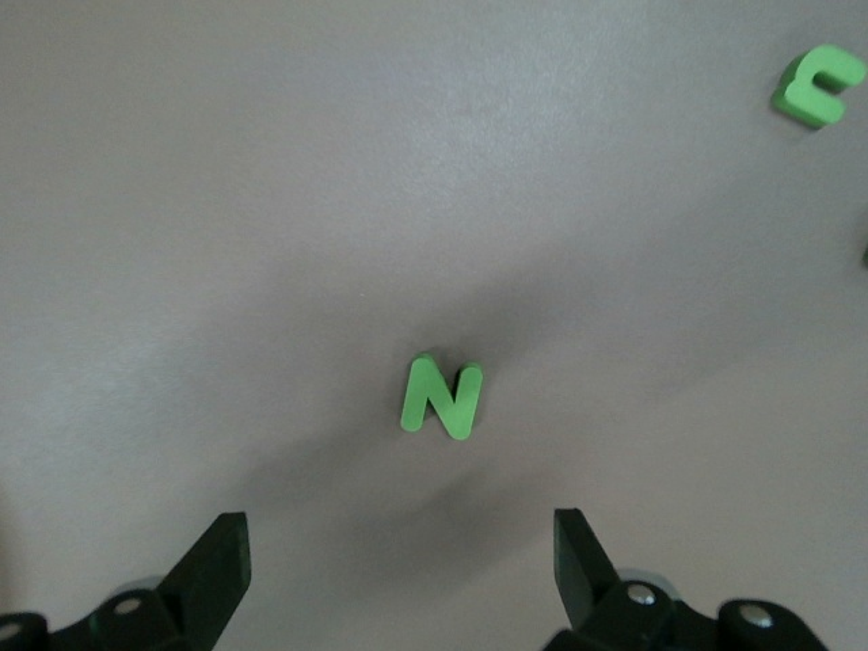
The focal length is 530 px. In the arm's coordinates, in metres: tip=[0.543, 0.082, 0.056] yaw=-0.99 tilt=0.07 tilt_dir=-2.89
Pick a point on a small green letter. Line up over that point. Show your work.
Small green letter: at (426, 387)
Where the gripper would land: (413, 440)
Gap right in the image ~ 0.006 m
Gap up in the image ~ 0.026 m
Image right, in the arm's axes = (cos(yaw), sin(yaw)) = (cos(-0.99), sin(-0.99)) = (0.549, -0.836)
Image up, in the arm's axes = (-sin(yaw), cos(yaw)) = (0.836, 0.549)
Move = gap right * image right + gap up * image up = 0.006 * (0.549, -0.836) + 0.026 * (0.836, 0.549) = (0.025, 0.009) m
Goal = tip + move = (0.543, 0.082) + (0.025, 0.009) = (0.568, 0.091) m
Length of the move = sqrt(0.025**2 + 0.009**2) = 0.027 m
Lined up before moving (within 0.02 m)? 0.027 >= 0.02, so no
